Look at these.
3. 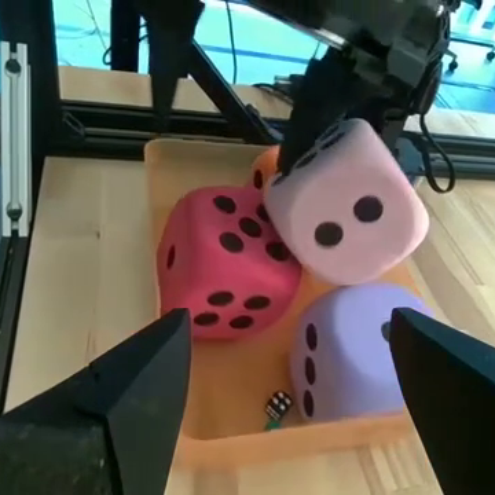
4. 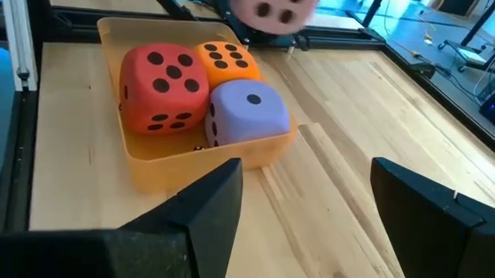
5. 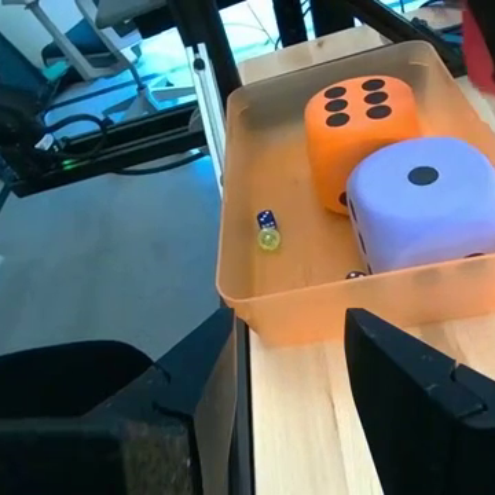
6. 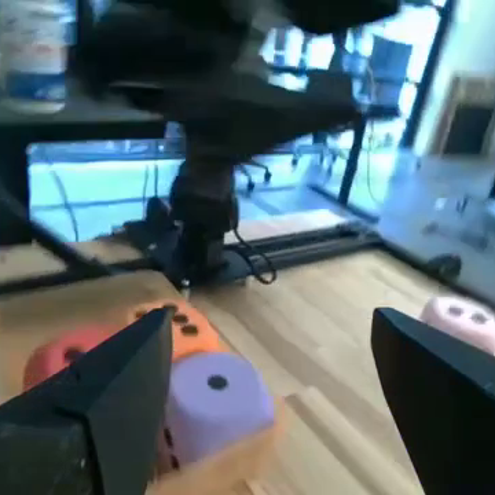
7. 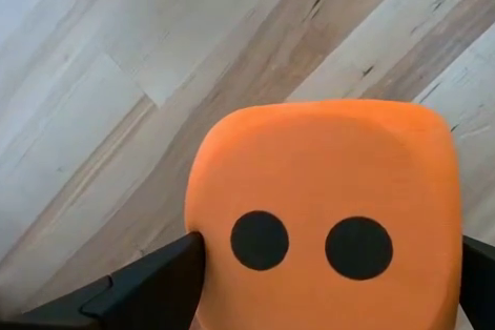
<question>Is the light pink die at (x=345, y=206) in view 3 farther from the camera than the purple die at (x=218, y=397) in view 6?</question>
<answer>no</answer>
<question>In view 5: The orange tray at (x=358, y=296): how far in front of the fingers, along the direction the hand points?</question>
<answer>12.9 centimetres</answer>
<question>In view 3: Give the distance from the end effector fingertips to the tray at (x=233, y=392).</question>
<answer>21.2 centimetres</answer>
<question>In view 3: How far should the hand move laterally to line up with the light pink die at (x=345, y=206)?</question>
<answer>right 3.8 centimetres</answer>
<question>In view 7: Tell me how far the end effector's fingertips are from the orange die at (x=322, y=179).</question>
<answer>2.9 centimetres</answer>
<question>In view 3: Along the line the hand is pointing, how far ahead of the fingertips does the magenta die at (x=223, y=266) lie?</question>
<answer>14.5 centimetres</answer>
